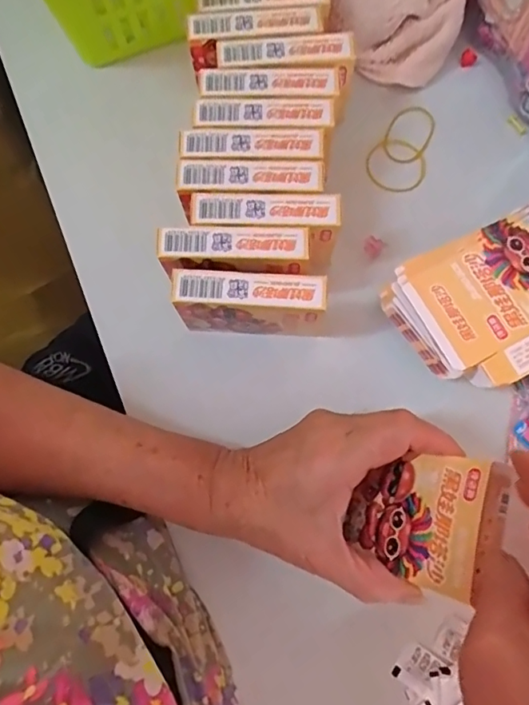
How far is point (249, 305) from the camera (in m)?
0.32
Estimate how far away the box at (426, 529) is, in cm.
27.3
